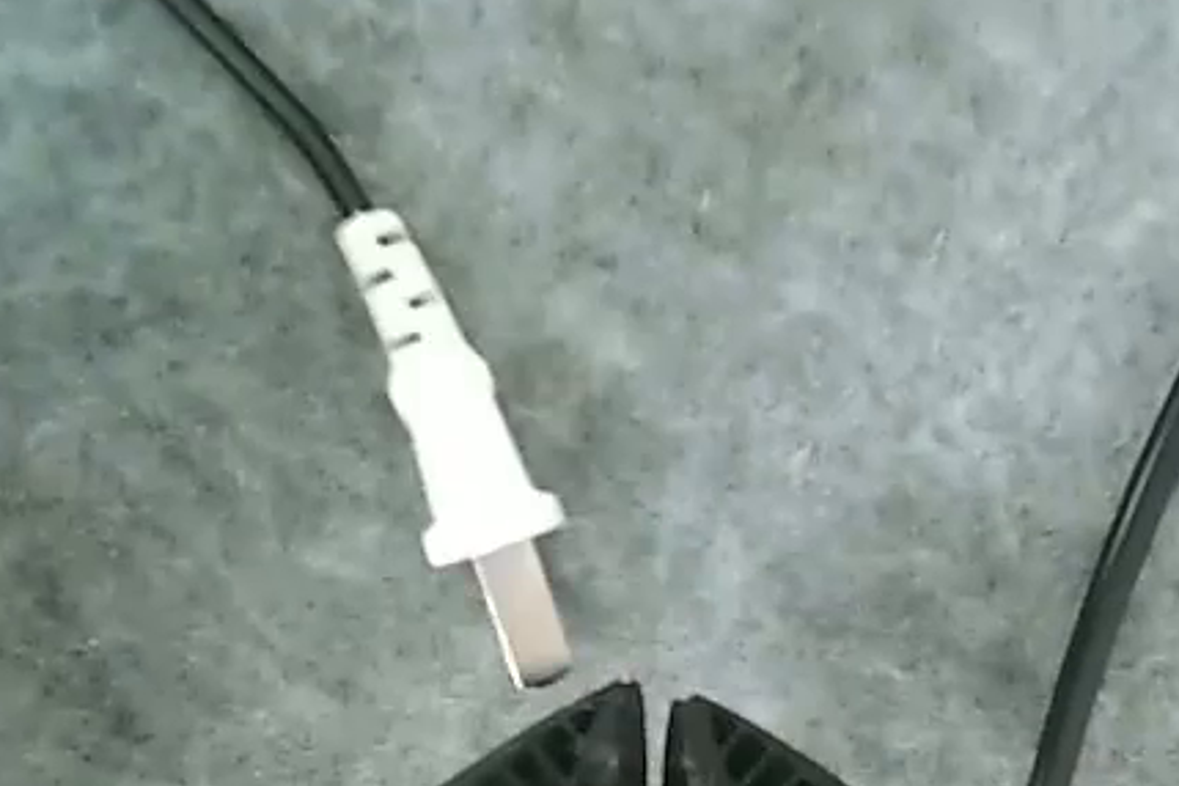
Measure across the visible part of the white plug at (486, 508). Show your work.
Actual span ~ 5.4 cm
Endpoints: (411, 238), (536, 683)
Span in pixels = sqrt((536 - 411)**2 + (683 - 238)**2) = 462 px
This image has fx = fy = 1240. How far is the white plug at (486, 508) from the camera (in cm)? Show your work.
Depth = focal length * actual span / span in pixels = 1240 * 5.4 / 462 = 14.5 cm
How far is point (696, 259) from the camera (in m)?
0.14
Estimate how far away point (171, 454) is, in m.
0.15
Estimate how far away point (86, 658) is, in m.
0.15
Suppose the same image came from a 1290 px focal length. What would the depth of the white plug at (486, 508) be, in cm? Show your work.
Depth = focal length * actual span / span in pixels = 1290 * 5.4 / 462 = 15.1 cm
